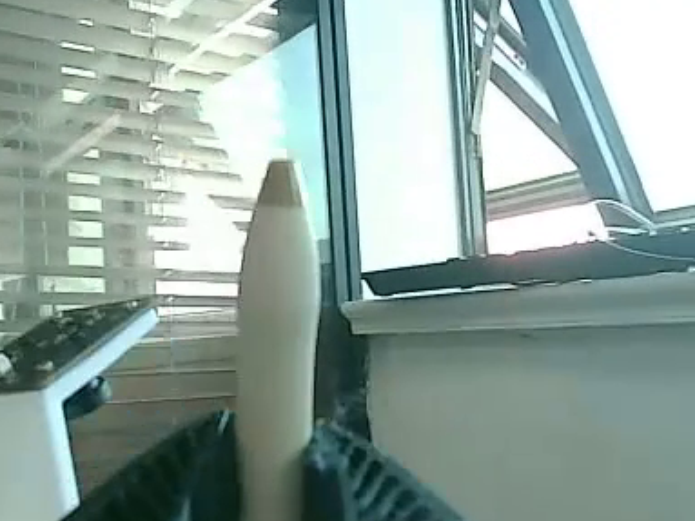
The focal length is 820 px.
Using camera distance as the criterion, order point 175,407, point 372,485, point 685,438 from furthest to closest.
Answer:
point 175,407 > point 685,438 > point 372,485

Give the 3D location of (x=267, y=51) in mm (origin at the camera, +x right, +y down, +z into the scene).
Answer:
(-82, -213, 838)

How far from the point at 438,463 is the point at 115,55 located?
48.4cm

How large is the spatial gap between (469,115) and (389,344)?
0.24 metres

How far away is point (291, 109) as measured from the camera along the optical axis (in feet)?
2.76

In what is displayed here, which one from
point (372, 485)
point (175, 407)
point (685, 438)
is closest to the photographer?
point (372, 485)

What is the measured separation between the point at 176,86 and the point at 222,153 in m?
0.08

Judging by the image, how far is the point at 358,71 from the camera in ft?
2.71

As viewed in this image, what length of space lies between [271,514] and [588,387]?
0.53 m

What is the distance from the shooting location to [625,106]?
2.381 ft

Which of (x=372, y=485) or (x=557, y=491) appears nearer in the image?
(x=372, y=485)

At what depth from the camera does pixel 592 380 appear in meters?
0.61

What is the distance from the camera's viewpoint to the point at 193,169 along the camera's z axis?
0.79 m

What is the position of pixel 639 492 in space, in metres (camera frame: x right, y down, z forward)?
(0.208, 0.165, 0.586)

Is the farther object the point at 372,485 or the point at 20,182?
the point at 20,182

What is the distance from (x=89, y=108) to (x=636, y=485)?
0.56m

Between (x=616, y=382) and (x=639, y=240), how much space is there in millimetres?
120

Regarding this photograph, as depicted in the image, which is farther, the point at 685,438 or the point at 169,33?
the point at 169,33

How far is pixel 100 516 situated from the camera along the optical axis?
101mm

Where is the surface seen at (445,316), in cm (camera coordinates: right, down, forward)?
(8.5, 4.9, 71.0)

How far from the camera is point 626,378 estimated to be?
58.4 cm

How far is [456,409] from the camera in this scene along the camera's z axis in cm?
73.2

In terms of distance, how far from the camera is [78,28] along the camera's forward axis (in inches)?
29.47
